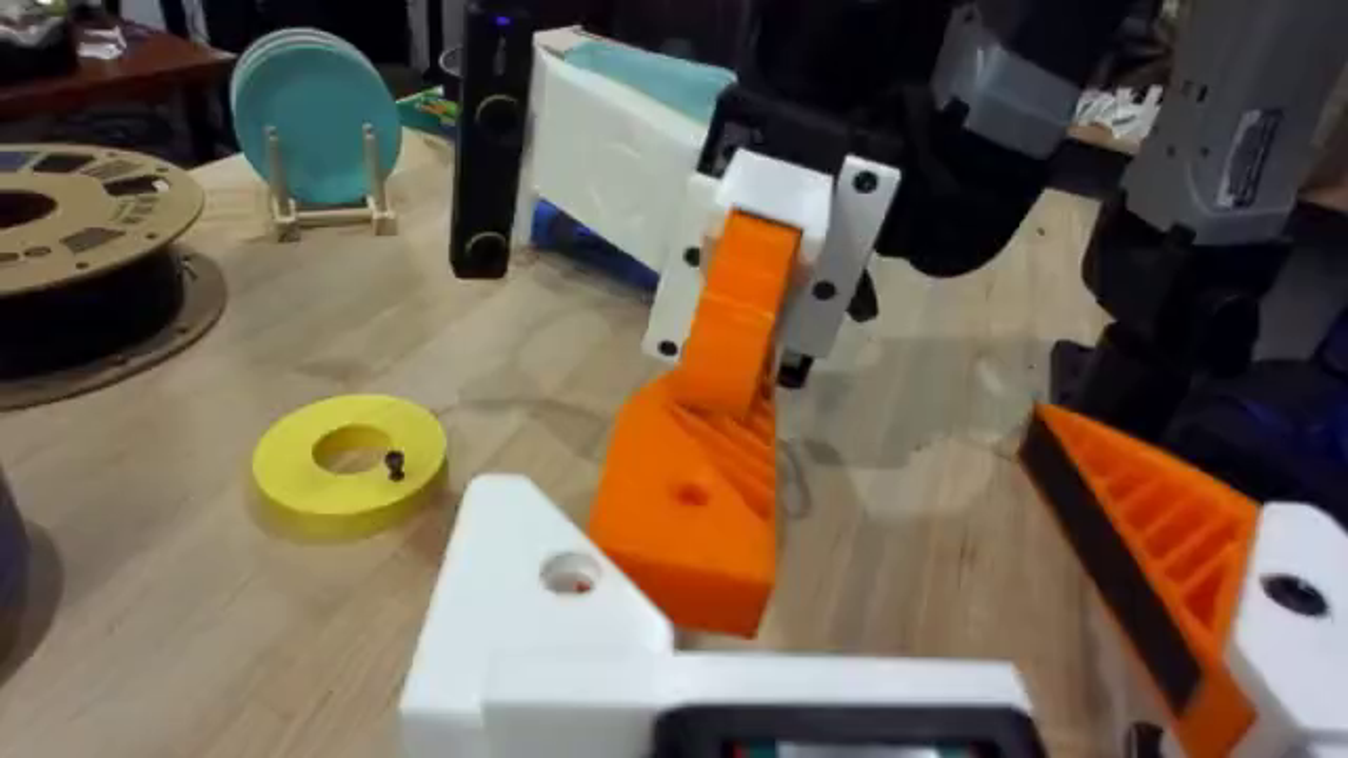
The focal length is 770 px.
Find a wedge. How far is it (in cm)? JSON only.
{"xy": [696, 474], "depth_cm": 16.8}
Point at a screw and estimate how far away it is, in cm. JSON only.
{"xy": [394, 462], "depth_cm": 36.1}
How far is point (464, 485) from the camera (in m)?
0.39
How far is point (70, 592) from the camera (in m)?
0.31
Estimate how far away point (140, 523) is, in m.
0.35
